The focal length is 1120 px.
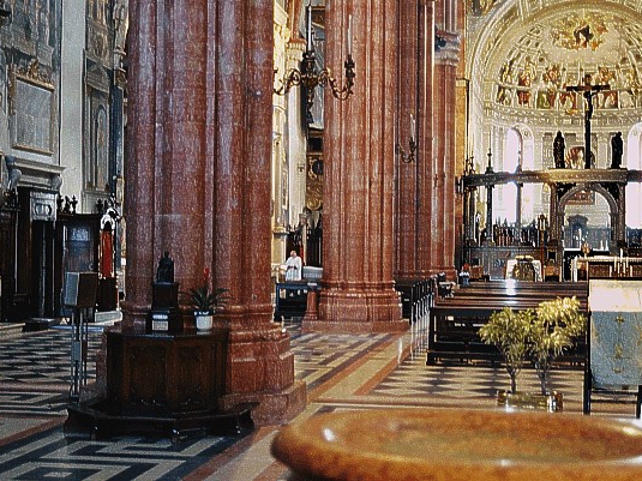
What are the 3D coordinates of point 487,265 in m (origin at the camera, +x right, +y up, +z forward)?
(6.29, -0.95, 42.02)

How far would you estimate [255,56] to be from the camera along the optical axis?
9.58 m

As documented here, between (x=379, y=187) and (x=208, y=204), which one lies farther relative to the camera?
(x=379, y=187)

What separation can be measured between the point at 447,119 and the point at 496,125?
2393 cm

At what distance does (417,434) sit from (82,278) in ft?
25.4

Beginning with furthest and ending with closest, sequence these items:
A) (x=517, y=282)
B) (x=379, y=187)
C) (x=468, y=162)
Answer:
(x=468, y=162) > (x=517, y=282) > (x=379, y=187)

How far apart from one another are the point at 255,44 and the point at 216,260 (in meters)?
1.88

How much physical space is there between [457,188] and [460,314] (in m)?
26.6

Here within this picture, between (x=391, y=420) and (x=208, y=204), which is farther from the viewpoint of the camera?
(x=208, y=204)

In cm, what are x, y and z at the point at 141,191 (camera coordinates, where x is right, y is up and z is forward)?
(-152, 41, 941)

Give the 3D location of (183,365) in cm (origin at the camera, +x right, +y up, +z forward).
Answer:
(-106, -96, 859)

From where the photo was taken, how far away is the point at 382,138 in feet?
62.2

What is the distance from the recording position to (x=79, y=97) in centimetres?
2349

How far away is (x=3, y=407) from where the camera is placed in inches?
396

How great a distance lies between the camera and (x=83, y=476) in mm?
6994

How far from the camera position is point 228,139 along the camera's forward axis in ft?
30.9

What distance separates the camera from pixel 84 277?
9.84 meters

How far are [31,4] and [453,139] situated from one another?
1558 centimetres

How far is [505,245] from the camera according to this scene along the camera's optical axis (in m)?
42.0

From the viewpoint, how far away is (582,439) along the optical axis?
93.7 inches

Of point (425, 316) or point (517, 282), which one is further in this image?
point (517, 282)

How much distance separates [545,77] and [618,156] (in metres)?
18.3

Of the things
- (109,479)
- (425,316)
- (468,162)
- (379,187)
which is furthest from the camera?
(468,162)
